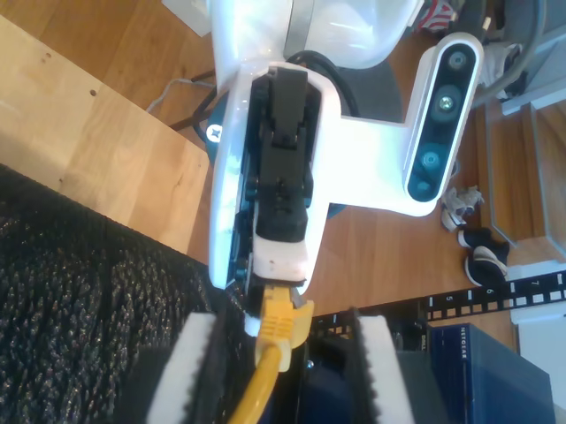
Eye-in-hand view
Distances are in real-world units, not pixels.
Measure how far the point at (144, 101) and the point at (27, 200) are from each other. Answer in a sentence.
I'd say 54.1 in.
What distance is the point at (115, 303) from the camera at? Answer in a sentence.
It's roughly 19.2 in from the lens.
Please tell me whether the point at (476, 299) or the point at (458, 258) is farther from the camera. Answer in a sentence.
That's the point at (458, 258).
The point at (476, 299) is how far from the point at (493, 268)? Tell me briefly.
approx 104.3 in
